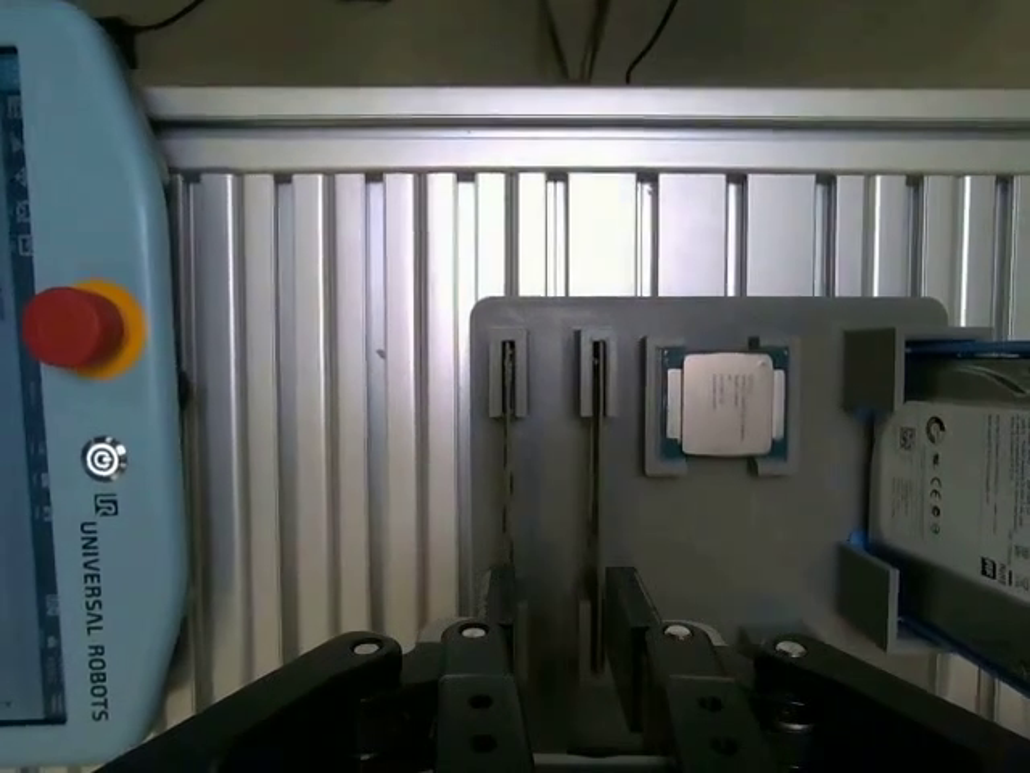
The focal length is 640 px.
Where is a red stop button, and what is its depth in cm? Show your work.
Pixel: (73, 329)
Endpoints: (73, 289), (73, 367)
Size in pixels = 367 - 289 = 78 px
Physical size ≈ 2.7 cm
Distance = focal length × physical size / size in pixels = 640 × 2.7 / 78 = 22.2 cm
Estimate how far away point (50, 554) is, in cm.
24.7
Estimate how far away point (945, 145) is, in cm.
27.8
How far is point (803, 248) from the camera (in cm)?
27.8
